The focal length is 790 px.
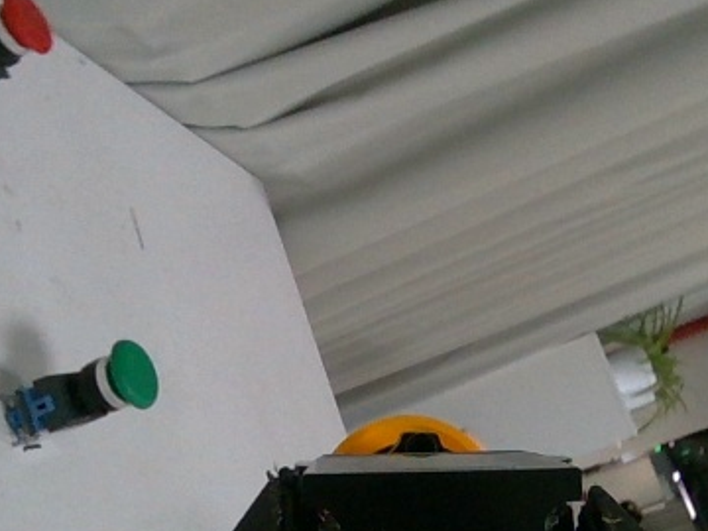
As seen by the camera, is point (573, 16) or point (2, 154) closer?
point (2, 154)

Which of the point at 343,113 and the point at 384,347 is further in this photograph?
the point at 384,347

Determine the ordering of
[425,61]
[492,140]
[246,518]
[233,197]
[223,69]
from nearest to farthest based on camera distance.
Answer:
[246,518] < [223,69] < [425,61] < [233,197] < [492,140]

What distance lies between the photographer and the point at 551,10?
778 millimetres

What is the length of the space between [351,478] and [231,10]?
626mm

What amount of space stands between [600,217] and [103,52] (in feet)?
2.83

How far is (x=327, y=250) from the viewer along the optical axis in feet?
3.57

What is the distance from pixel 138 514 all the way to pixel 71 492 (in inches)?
2.41

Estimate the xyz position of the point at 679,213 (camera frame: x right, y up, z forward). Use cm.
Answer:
(56.4, 8.9, 136.4)

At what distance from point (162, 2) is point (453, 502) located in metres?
0.61

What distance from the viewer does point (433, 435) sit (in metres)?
0.13

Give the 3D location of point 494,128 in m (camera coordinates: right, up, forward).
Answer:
(0.178, 0.172, 1.007)

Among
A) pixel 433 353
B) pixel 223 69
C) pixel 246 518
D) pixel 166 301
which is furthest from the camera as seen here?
pixel 433 353

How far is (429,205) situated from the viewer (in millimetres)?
1052

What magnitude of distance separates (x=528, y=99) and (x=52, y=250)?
0.65 meters

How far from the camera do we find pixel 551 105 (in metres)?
0.98

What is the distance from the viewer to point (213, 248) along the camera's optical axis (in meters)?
0.78

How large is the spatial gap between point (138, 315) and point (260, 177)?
421mm

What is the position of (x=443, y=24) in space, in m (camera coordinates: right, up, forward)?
(0.083, 0.222, 0.742)

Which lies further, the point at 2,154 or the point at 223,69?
the point at 223,69

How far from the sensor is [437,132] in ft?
3.24

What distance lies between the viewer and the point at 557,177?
1.11 meters

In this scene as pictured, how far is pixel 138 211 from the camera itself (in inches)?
25.78
